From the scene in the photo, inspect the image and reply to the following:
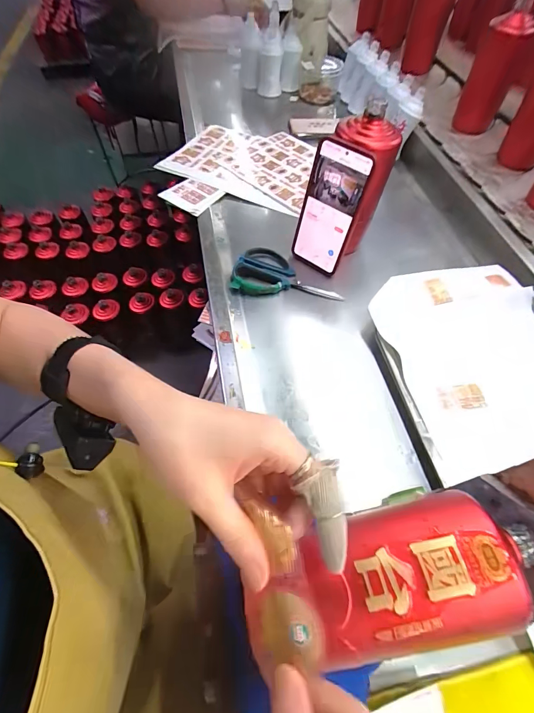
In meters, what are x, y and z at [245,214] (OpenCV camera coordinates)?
(-0.038, -0.255, 0.604)

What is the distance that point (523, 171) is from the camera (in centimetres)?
67.0

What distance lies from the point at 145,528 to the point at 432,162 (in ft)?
2.65

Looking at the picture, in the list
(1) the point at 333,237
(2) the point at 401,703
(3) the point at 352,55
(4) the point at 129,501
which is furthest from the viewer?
(3) the point at 352,55

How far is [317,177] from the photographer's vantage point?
454mm

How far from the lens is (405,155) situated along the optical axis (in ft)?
2.51

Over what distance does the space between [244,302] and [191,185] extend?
0.29 meters

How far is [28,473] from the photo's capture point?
0.718 feet

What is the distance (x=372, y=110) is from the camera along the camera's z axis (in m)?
0.42

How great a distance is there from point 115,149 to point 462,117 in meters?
1.59

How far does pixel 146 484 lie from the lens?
0.44 metres

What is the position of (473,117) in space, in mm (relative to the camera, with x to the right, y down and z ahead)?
(451, -520, 734)

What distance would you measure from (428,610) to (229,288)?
16.04 inches

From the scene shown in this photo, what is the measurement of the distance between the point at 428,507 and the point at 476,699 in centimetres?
17.9

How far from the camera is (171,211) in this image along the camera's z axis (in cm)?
122.2

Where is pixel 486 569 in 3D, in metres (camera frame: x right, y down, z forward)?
(0.128, 0.125, 0.196)

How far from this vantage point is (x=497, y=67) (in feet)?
2.14

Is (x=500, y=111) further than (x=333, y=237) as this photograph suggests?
Yes

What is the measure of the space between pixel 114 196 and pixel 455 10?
1.31 metres

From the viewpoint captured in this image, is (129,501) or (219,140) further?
(219,140)

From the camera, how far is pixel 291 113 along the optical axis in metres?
0.85

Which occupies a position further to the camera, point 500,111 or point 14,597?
point 500,111

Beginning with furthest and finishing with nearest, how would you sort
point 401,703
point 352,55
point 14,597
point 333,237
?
point 352,55, point 333,237, point 401,703, point 14,597
